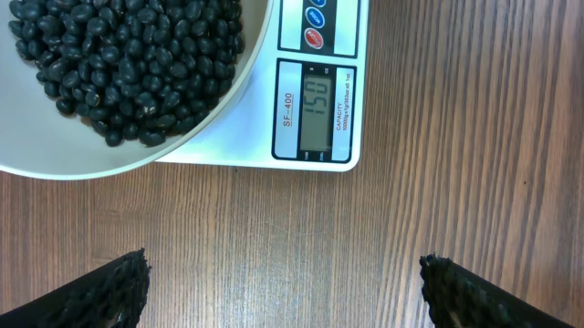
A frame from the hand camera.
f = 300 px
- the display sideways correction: right 1.6 centimetres
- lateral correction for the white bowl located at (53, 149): left
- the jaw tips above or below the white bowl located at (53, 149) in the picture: below
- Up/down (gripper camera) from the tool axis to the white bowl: up
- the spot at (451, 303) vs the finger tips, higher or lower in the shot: lower
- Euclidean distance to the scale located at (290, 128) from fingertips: 11.9 centimetres
